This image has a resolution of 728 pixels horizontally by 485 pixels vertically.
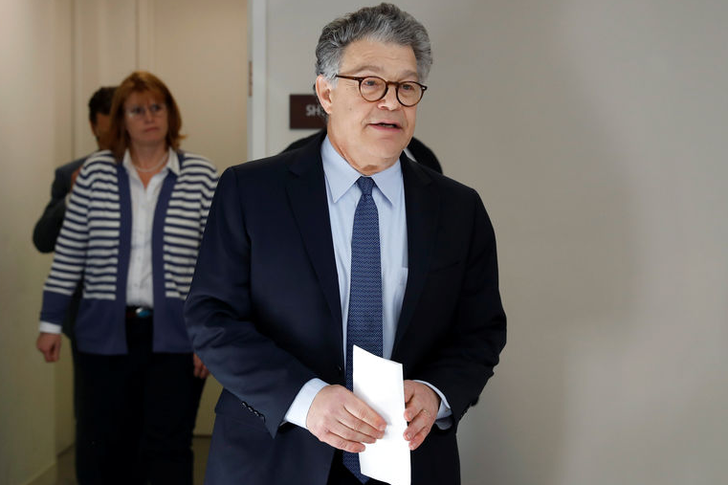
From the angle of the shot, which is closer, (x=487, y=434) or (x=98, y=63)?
(x=487, y=434)

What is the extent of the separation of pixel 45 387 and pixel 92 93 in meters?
1.71

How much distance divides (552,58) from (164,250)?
1.60m

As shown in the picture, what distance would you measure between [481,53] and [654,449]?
1517 mm

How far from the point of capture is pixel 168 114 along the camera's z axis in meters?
3.21

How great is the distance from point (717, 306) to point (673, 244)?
26cm

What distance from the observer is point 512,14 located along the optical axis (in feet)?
9.07

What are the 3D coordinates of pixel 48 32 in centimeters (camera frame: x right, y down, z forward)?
(-168, -112, 417)

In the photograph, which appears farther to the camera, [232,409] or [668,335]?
[668,335]

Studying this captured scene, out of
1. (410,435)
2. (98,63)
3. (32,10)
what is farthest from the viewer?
(98,63)

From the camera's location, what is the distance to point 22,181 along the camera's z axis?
3.84m

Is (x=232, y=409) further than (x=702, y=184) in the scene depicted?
No

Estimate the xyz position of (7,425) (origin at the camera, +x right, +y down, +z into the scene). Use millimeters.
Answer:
(-1662, 851, 3641)

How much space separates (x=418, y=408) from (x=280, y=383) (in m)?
0.27

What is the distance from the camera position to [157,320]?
2.93 m

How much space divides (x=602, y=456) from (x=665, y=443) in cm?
22

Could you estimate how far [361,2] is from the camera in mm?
2814

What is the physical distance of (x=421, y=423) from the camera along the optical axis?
4.87ft

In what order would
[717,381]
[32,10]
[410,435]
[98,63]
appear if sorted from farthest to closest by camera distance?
[98,63]
[32,10]
[717,381]
[410,435]

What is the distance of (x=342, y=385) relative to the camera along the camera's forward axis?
158 cm

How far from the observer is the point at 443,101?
2811 mm

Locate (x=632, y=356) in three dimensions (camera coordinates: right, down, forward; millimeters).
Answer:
(937, 397, 2710)

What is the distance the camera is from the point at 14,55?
3.69 meters
